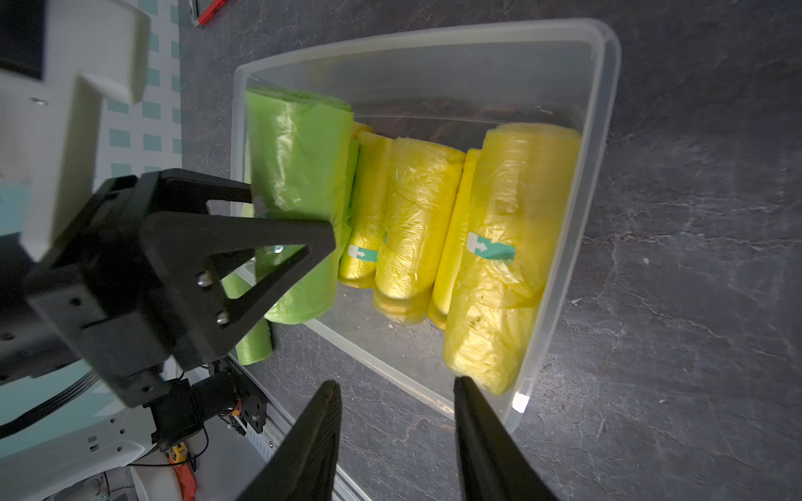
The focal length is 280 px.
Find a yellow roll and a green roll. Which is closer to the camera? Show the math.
Yellow roll: pixel (458, 226), depth ≈ 20.4 cm
Green roll: pixel (299, 124), depth ≈ 13.5 cm
Compare the depths: 13.5 < 20.4
Answer: green roll
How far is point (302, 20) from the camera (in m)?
0.34
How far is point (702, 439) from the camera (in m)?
0.17
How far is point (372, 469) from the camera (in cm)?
34.7
